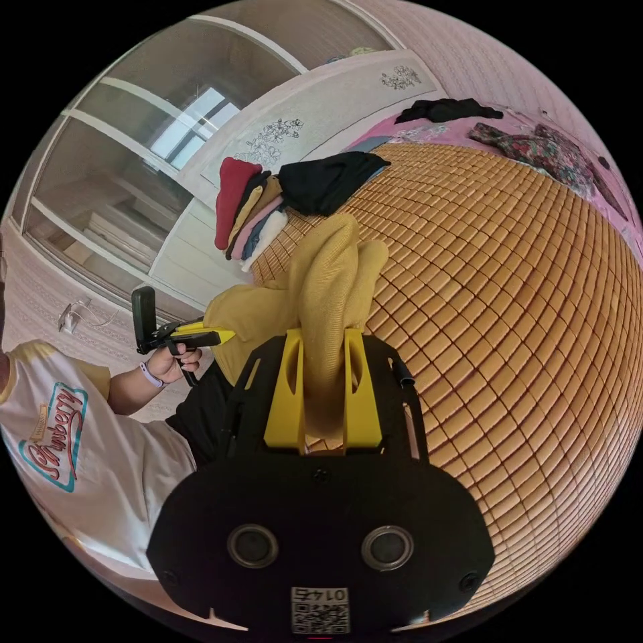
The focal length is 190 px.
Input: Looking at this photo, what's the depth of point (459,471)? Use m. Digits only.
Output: 0.152
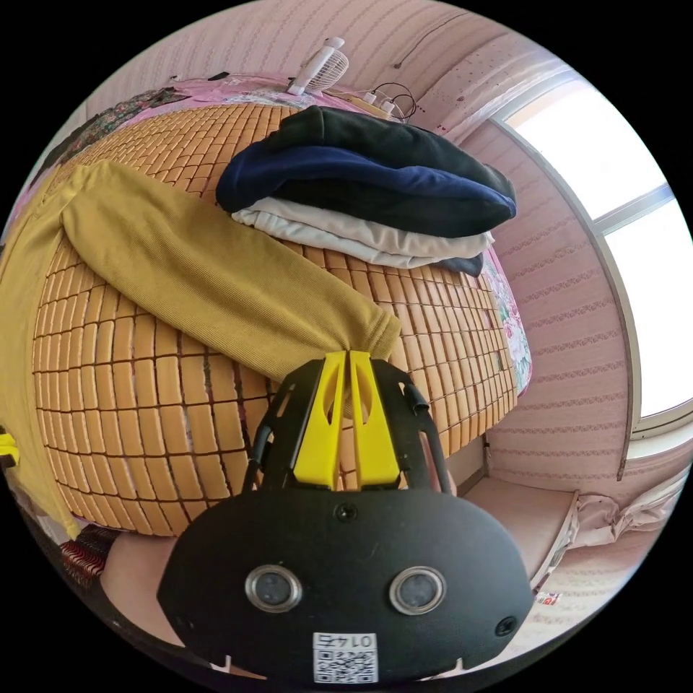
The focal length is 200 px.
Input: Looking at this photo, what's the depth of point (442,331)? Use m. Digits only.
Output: 0.258
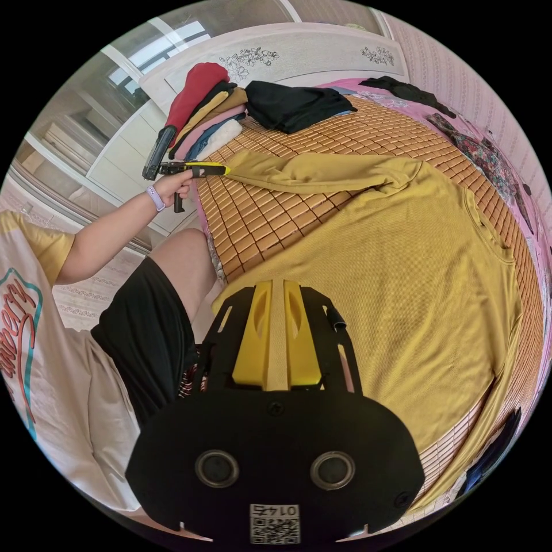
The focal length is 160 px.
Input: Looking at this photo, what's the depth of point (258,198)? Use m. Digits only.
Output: 0.321
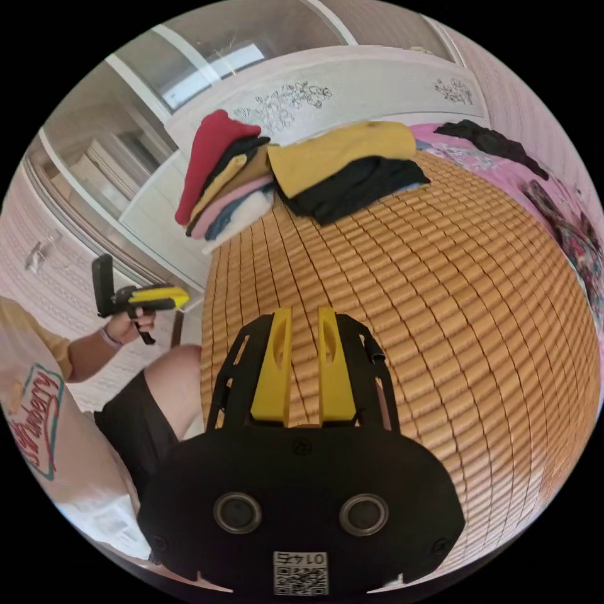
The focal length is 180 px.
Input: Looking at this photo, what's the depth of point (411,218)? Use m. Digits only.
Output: 0.275
